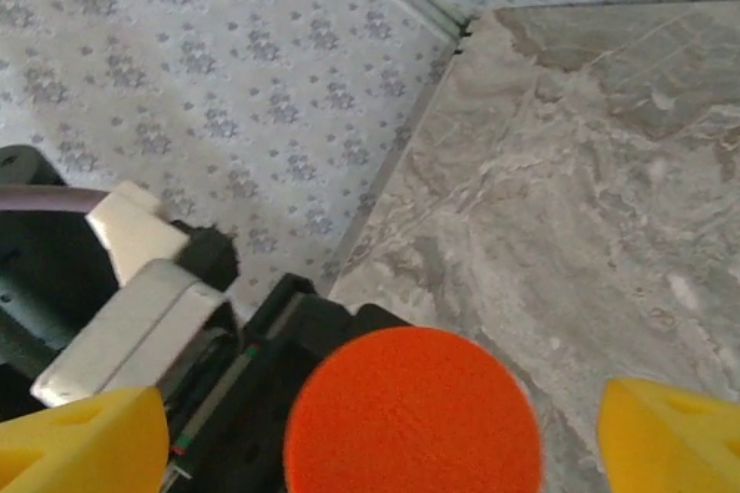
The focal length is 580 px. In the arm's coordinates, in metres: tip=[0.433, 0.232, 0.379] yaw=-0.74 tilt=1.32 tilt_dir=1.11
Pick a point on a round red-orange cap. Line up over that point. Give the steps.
Round red-orange cap: pixel (414, 440)
Spot straight below the gripper: (497, 451)
Gap right in the image ~ -0.012 m
Gap up in the image ~ 0.003 m
Image right, in the arm's axes = (cos(yaw), sin(yaw)) = (cos(-0.74), sin(-0.74)) = (0.738, -0.674)
Image up, in the arm's axes = (-sin(yaw), cos(yaw)) = (0.674, 0.738)
Move = gap right * image right + gap up * image up = -0.012 * (0.738, -0.674) + 0.003 * (0.674, 0.738) = (-0.007, 0.010) m
Goal = tip + move = (0.433, 0.232) + (-0.007, 0.010) = (0.426, 0.242) m
Distance to move = sqrt((-0.007)**2 + 0.010**2) = 0.012 m
Lined up before the move (within 0.02 m)? 0.012 < 0.02, so yes
